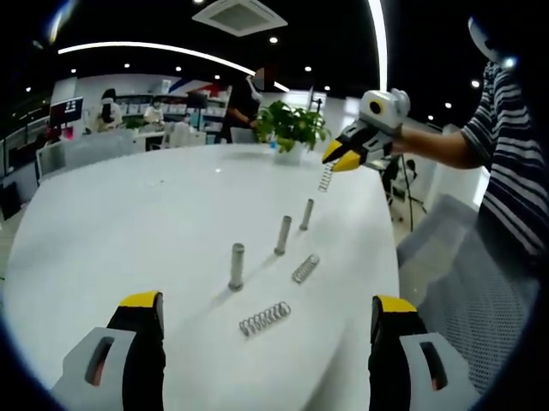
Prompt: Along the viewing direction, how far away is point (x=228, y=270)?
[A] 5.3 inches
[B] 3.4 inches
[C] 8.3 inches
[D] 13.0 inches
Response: C

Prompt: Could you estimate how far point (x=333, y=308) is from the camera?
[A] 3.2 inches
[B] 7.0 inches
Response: B

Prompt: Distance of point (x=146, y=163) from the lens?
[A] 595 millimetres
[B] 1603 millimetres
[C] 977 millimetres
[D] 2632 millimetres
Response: A

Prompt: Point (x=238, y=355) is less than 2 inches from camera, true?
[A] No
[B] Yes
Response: A

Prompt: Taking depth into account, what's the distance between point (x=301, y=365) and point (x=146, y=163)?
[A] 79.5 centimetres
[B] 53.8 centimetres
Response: A

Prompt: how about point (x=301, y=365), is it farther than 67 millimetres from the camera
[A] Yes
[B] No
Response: A

